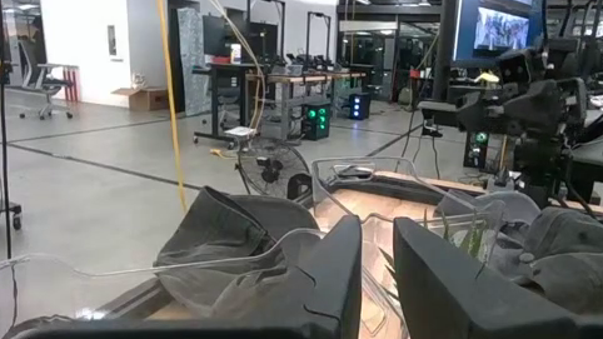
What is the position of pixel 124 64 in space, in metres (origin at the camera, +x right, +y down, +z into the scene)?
(-2.695, -1.613, 6.366)

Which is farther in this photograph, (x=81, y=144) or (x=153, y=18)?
(x=153, y=18)

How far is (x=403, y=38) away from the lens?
598.4 centimetres

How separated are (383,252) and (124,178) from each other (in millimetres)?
3597

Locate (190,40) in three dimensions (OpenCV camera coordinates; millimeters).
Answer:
(-1443, -1694, 5394)

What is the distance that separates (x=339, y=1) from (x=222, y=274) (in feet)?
20.75

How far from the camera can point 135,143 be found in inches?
191.71

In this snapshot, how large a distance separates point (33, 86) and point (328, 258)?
7.42 m

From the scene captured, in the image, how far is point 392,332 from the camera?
39.6 cm

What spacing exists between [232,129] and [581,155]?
14.892 ft

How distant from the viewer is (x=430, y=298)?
0.07 meters

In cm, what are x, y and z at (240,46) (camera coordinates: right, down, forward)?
(-70.3, -143.9, 478.1)

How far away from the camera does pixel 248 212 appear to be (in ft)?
1.74

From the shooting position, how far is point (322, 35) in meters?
6.25

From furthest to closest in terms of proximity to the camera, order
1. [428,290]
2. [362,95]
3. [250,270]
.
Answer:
[362,95], [250,270], [428,290]

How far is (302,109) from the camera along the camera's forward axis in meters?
5.72

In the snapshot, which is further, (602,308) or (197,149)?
(197,149)

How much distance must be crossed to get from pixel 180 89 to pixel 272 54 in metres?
1.40

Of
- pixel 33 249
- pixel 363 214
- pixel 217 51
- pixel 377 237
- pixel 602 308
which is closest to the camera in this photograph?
pixel 602 308

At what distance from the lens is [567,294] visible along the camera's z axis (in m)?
0.36

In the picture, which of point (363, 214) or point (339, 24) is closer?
point (363, 214)

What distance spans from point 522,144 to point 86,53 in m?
7.06

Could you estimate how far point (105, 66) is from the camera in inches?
253.36
